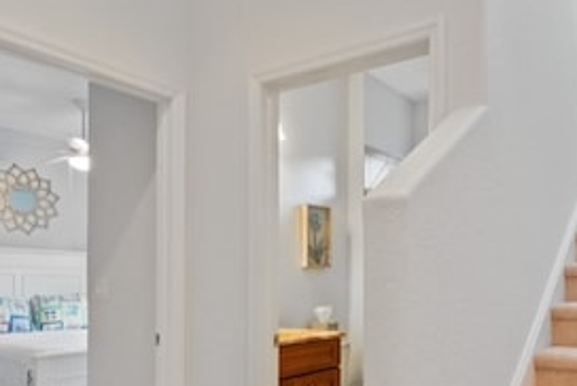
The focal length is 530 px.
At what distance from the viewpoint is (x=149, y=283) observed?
2731 mm

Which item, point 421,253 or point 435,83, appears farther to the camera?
point 435,83

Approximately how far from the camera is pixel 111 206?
9.82 ft

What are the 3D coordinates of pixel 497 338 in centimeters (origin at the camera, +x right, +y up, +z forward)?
(69, -48, 163)

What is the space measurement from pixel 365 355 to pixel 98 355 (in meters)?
2.14

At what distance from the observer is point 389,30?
6.66ft

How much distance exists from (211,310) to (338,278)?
179 centimetres

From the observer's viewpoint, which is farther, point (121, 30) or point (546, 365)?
point (121, 30)

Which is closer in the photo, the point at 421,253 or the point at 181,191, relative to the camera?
the point at 421,253

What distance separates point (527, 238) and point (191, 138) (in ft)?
5.10

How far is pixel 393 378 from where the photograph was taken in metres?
1.21

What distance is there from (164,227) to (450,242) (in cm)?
149

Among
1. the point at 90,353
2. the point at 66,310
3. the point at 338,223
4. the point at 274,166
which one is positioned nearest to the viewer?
the point at 274,166

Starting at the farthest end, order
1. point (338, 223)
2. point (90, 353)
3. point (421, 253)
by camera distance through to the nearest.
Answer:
1. point (338, 223)
2. point (90, 353)
3. point (421, 253)

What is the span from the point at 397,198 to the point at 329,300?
2828 mm

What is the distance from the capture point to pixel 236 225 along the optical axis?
7.78ft

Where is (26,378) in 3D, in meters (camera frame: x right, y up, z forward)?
(-1.81, -1.35, 4.04)

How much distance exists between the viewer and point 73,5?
2.40m

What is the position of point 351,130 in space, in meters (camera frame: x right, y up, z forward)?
(0.53, 0.46, 4.28)

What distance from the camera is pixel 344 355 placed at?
3.72 meters

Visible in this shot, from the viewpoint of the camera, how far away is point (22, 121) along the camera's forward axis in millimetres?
6143

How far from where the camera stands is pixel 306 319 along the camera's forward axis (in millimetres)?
3784

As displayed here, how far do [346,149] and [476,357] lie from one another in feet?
9.44
